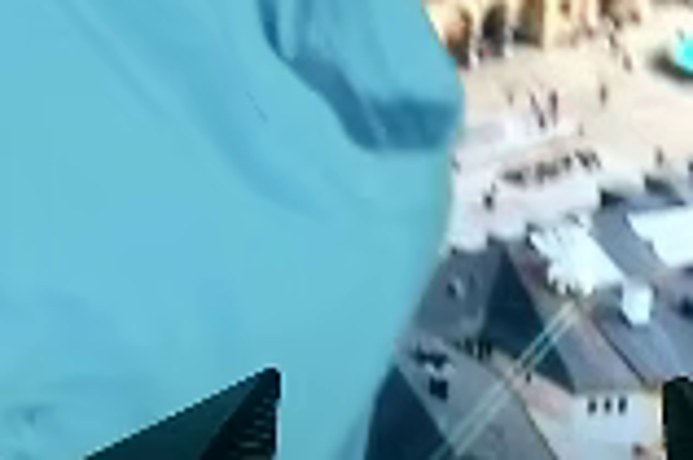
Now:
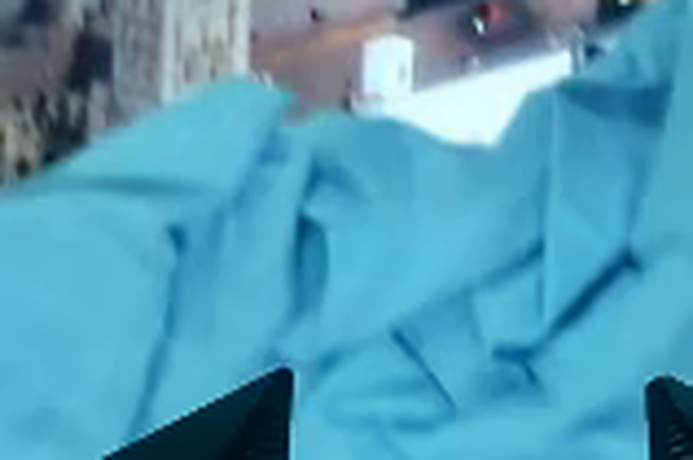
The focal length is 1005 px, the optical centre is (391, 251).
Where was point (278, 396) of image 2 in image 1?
on the gripper
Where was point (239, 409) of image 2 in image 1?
on the gripper
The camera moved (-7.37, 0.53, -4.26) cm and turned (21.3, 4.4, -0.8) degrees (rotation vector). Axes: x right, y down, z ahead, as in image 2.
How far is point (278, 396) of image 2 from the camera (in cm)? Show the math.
In image 1: it moves with the camera, so can't triangulate
Depth by eye ~ 15.6 cm
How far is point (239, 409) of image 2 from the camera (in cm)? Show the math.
In image 1: it moves with the camera, so can't triangulate
Depth by eye ~ 14.5 cm
